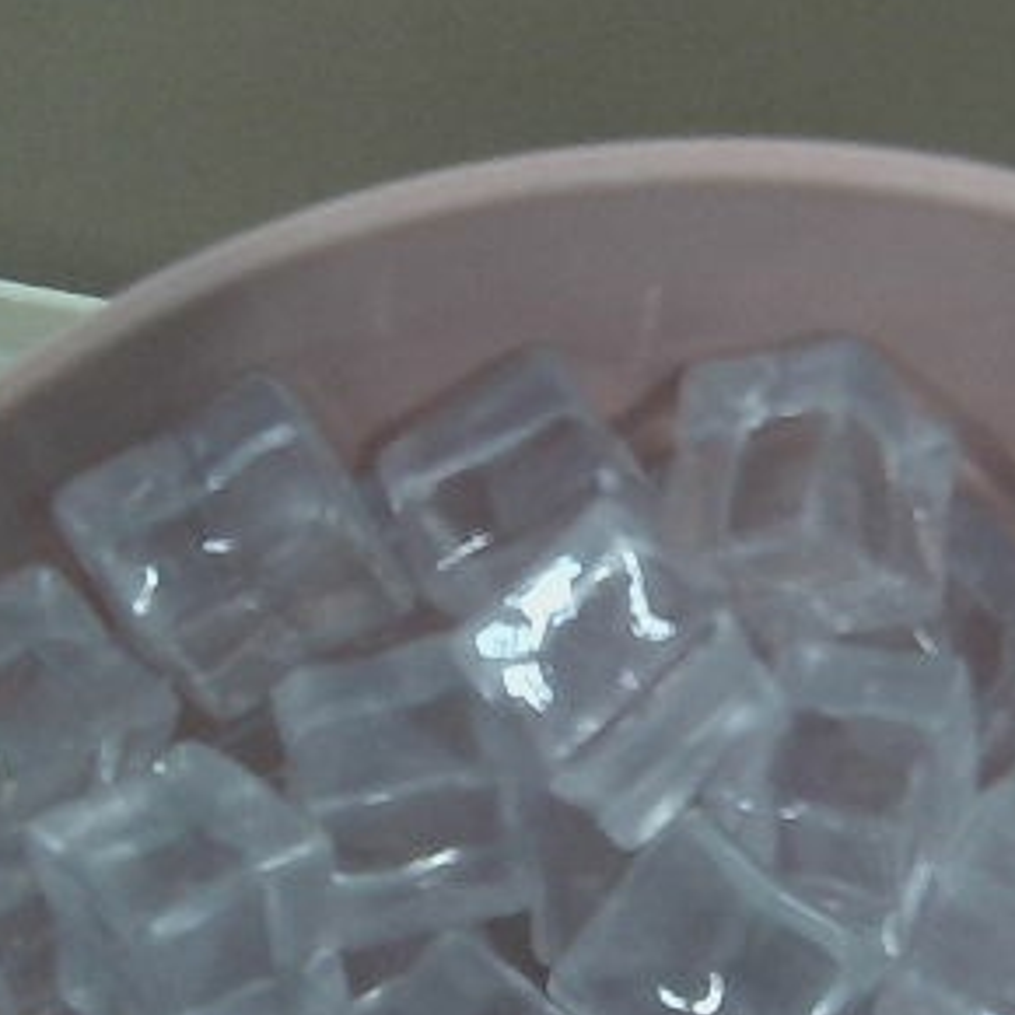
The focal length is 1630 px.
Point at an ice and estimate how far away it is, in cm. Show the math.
Location: (229, 547)
Opposite edges: (117, 620), (351, 480)
Apparent size = √((351 − 117)² + (620 − 480)²) = 273 px
Actual size ≈ 2.6 cm
Depth = focal length × actual size / apparent size = 1630 × 2.6 / 273 = 15.5 cm
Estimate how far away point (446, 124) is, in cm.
23.5
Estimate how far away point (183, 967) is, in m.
0.157
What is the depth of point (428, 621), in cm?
16.0
